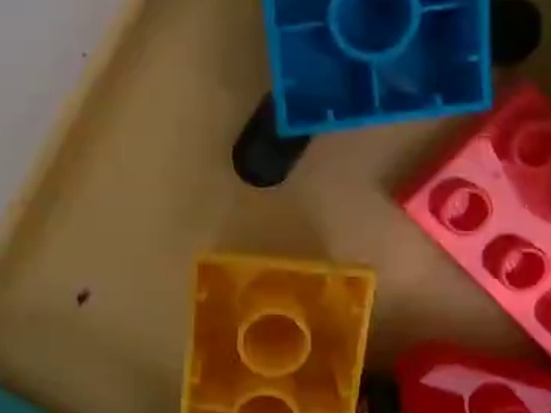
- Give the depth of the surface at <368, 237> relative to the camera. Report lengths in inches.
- 5.0 in
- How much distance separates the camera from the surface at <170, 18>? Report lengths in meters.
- 0.115 m
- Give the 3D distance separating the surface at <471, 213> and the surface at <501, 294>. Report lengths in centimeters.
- 1.8 cm
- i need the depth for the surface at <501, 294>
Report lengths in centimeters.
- 12.0 cm
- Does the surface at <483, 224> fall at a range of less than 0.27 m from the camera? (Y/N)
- Y
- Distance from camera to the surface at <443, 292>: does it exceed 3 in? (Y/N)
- Y
